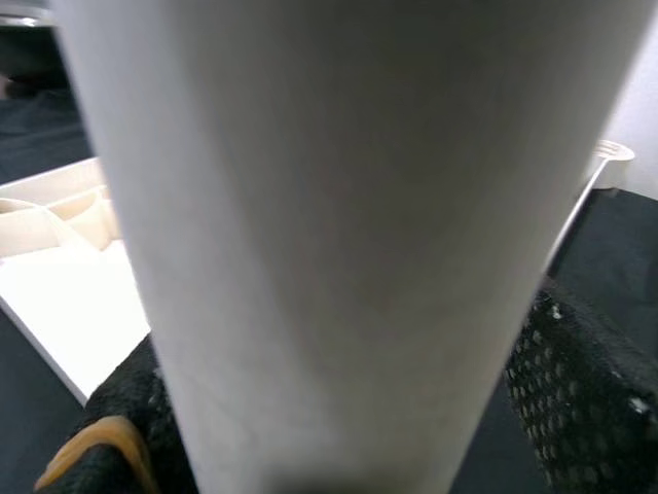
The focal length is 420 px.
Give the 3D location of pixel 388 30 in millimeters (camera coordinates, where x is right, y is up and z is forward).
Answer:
(6, 19, 38)

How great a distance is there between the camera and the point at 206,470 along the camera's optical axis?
64 millimetres

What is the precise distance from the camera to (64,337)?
9.33 inches

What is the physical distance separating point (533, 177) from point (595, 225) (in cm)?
40.8

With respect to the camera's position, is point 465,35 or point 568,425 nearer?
point 465,35

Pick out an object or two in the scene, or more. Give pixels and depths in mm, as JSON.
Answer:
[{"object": "leg", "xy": [338, 238], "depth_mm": 46}]

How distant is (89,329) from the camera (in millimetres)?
242

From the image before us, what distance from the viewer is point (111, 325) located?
24.6 cm

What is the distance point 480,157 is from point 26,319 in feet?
0.924

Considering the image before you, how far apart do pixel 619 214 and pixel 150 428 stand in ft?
1.526

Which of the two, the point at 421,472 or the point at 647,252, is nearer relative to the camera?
the point at 421,472

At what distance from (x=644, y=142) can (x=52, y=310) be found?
22.57 inches

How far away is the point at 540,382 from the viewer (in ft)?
0.233

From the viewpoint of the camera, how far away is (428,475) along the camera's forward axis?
6.3 cm

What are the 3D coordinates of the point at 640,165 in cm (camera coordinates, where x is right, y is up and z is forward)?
(35.4, 8.0, 46.9)

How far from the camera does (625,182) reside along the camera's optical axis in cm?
46.8

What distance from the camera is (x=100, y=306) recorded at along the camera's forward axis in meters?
0.257

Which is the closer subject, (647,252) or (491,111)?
(491,111)
